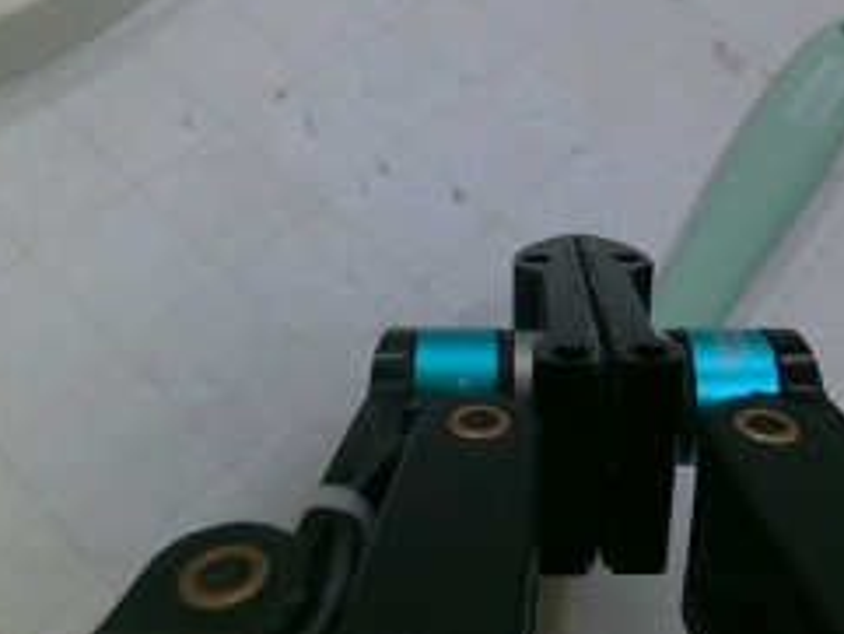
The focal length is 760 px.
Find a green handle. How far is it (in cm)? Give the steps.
Location: (775, 162)
Opposite edges: (728, 151), (804, 201)
Apparent span = √((804 − 728)² + (201 − 151)²) = 91 px
True span ≈ 1.7 cm
Depth = focal length × true span / apparent span = 760 × 1.7 / 91 = 14.2 cm
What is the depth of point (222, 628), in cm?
5.1
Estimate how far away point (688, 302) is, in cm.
11.5
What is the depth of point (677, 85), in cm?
16.0
